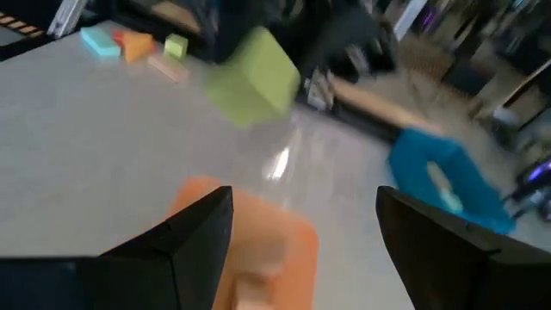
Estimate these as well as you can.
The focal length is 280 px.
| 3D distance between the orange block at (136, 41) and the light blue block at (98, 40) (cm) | 5.6 |
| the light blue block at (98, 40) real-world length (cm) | 6.7 |
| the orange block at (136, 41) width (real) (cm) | 4.6 |
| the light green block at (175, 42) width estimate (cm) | 3.6 |
